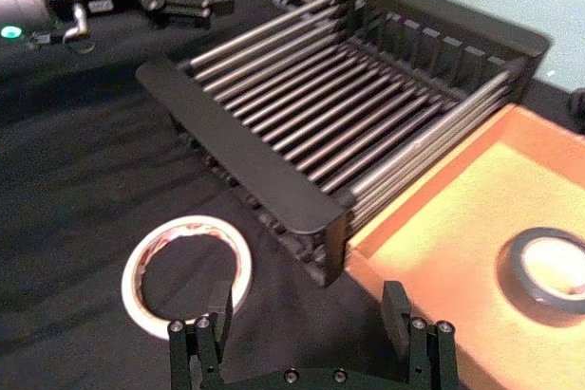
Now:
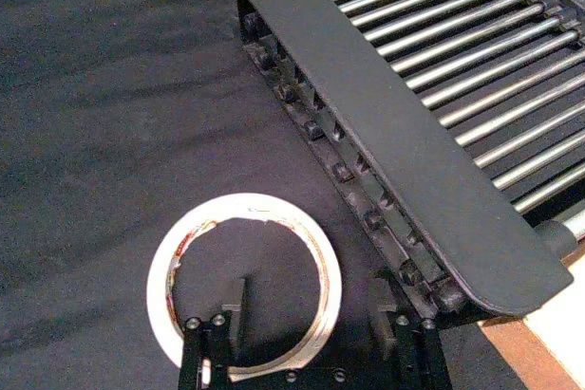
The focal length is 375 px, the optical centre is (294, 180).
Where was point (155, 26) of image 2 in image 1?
[117, 126]
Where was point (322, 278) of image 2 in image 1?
[238, 258]
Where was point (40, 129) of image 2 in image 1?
[40, 205]
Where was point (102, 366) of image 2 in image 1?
[95, 343]
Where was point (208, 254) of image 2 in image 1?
[163, 261]
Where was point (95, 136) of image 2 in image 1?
[80, 202]
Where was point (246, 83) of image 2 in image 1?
[183, 152]
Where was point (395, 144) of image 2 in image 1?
[246, 157]
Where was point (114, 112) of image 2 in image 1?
[92, 185]
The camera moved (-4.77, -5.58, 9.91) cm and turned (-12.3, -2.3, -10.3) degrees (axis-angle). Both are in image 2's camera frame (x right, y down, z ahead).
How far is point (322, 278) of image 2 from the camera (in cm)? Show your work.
Same point in image 1: (238, 258)
Lens distortion: small
With the camera's turn undone = (238, 258) rotated by (12.3, 2.3, 10.3) degrees = (249, 167)
Disparity in y = 167 - 278 = -111 px
Pixels from centre = 167 - 180 = -13 px
Depth = (focal length * move down - pixels from centre * move ahead) / disparity = (375 * (-5.58) - (-13) * 9.91) / (-111) = (-2092.5 - (-128.83)) / (-111) = -1963.67 / (-111) = 17.7 cm
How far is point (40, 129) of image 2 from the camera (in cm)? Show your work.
Same point in image 1: (40, 205)
Lens distortion: small
With the camera's turn undone = (40, 205) rotated by (12.3, 2.3, 10.3) degrees = (63, 80)
Disparity in y = 80 - 129 = -49 px
Pixels from centre = 80 - 180 = -100 px
Depth = (focal length * move down - pixels from centre * move ahead) / disparity = (375 * (-5.58) - (-100) * 9.91) / (-49) = (-2092.5 - (-991)) / (-49) = -1101.5 / (-49) = 22.5 cm
